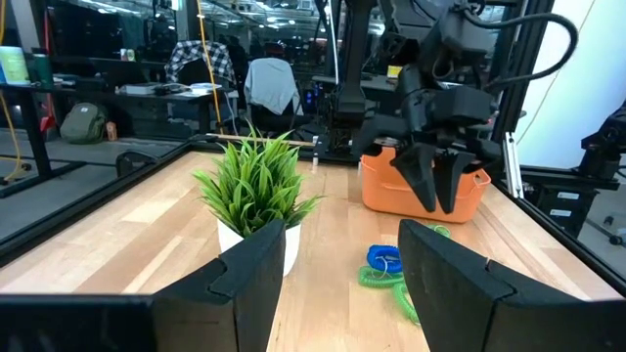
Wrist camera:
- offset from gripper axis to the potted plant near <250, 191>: Left by 7 centimeters, down by 5 centimeters
